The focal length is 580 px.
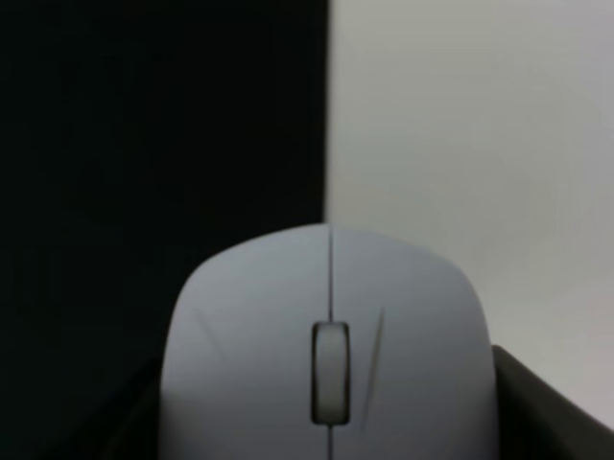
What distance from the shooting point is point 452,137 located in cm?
21.8

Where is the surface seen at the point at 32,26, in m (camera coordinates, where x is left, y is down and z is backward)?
(0.098, -0.073, -0.209)

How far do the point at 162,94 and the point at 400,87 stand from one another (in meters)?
0.087

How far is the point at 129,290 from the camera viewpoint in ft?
0.716

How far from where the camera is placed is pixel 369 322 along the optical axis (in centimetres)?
10.1

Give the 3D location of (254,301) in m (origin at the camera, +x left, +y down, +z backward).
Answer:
(0.010, 0.012, -0.103)

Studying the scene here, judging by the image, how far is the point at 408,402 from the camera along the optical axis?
0.325 feet

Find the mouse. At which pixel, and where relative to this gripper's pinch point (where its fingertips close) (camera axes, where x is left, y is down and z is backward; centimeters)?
(328,357), offset (-0.1, -0.8, 2.0)

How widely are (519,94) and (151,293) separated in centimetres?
15.5

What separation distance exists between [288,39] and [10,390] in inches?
6.55

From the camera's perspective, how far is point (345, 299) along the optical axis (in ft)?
0.336

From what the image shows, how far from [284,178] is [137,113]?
0.058 m

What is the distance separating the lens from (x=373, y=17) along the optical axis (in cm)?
21.7

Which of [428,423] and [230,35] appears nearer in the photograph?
[428,423]

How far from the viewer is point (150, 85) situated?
0.212 m

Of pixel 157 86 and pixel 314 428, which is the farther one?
pixel 157 86

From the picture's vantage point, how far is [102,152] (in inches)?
8.37

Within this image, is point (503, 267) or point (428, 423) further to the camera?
point (503, 267)
